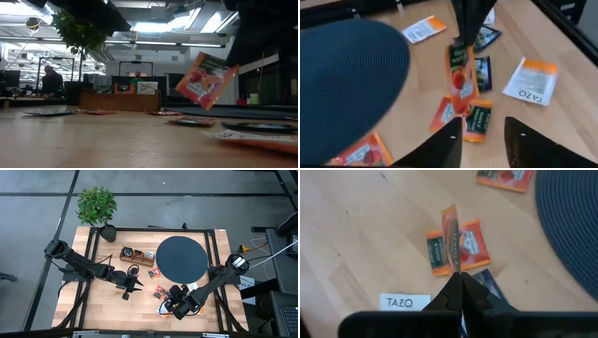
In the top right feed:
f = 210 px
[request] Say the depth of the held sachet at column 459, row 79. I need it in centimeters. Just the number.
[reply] 24.4
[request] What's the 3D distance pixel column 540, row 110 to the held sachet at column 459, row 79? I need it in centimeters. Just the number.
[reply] 12.4
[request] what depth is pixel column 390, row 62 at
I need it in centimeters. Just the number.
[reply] 39.2
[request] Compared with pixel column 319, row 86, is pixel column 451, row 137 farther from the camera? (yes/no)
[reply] no
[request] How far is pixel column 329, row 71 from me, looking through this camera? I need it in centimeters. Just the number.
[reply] 40.2
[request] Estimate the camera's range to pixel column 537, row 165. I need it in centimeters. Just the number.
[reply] 6.5
